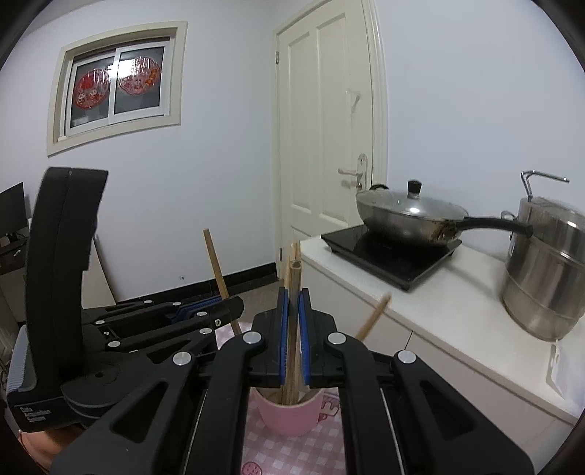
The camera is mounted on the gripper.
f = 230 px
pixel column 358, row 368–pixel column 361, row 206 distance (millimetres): 520
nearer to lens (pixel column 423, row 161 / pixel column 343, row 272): pixel column 343, row 272
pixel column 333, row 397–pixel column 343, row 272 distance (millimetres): 280
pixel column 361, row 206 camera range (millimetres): 545
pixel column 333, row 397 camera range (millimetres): 270
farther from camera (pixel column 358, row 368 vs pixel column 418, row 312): pixel column 418, row 312
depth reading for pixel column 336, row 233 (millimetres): 597
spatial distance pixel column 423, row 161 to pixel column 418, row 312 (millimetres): 596
